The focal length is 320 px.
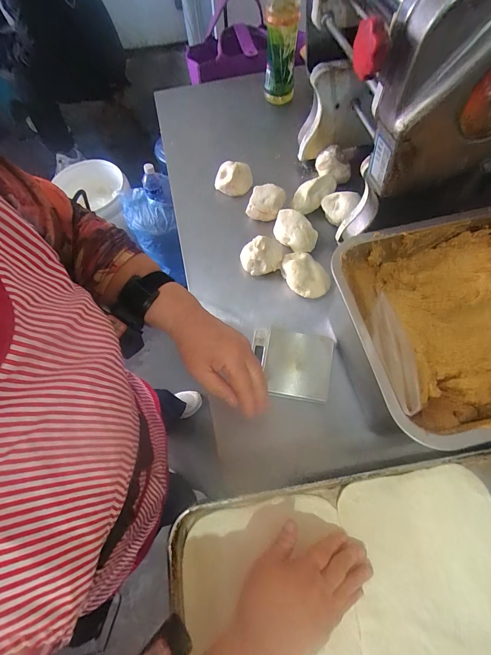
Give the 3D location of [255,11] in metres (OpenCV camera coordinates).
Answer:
(0.025, -0.803, 0.800)

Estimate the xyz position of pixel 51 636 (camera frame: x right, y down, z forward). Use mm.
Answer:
(-113, 180, 183)

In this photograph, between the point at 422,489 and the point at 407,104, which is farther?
the point at 422,489

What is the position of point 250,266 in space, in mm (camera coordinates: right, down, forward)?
(9, -106, 548)

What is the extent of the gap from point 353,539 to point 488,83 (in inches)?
19.86

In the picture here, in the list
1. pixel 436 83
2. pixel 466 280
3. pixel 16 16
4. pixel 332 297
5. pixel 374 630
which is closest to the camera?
pixel 436 83

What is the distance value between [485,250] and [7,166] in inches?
21.50

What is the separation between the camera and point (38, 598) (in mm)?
180

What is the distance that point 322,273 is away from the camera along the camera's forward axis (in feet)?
1.793

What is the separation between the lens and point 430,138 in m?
0.356

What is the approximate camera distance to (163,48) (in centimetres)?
198.9

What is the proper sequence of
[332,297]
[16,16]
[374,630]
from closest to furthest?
[374,630]
[332,297]
[16,16]

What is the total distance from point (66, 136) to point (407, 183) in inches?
75.29

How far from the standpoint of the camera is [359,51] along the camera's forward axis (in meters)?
0.344

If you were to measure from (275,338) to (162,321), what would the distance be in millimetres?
197

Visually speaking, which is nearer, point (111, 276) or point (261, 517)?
point (111, 276)

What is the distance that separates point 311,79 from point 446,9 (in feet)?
0.968

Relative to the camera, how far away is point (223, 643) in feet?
0.878

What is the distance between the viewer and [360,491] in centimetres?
38.5

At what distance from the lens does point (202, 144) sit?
0.762m

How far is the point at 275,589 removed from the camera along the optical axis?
29.9cm

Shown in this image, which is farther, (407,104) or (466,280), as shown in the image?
(466,280)

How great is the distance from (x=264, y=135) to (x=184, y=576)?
2.741 ft
